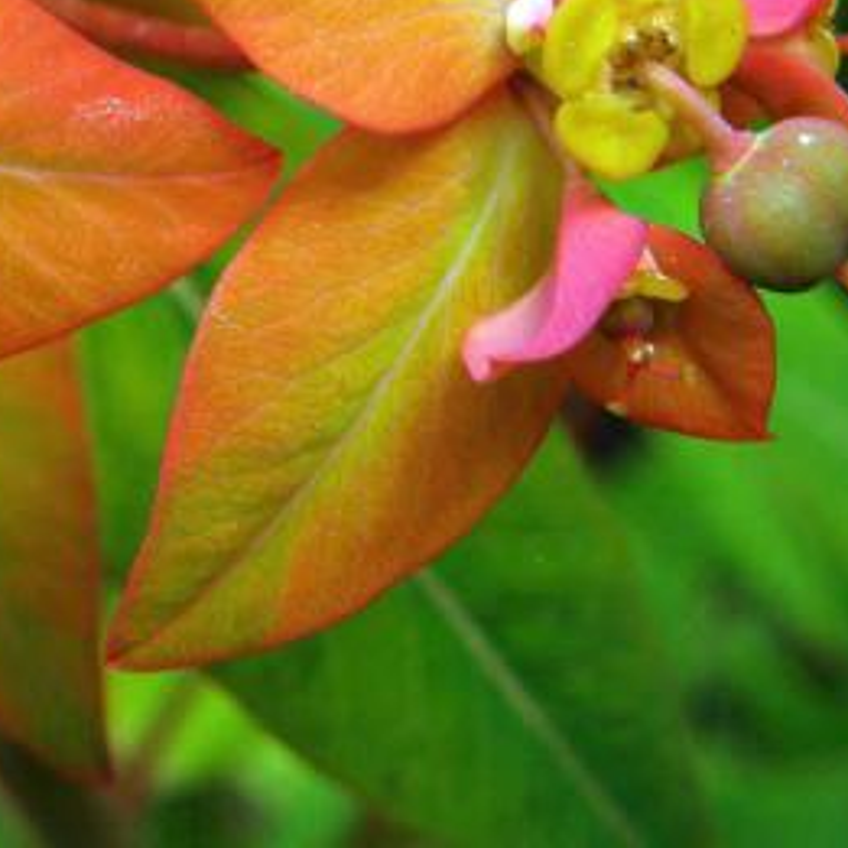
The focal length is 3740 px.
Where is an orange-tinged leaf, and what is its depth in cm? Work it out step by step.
Position in the image: (349, 394)
Edge pixels: (167, 667), (511, 102)
Apparent size = √((511 - 167)² + (667 - 102)²) = 661 px
Real size ≈ 1.6 cm
Depth = focal length × real size / apparent size = 3740 × 1.6 / 661 = 9.1 cm
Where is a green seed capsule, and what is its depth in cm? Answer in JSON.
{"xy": [791, 206], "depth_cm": 8.9}
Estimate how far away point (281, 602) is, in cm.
9.2
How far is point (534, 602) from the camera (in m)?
0.113
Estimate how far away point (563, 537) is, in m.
0.113
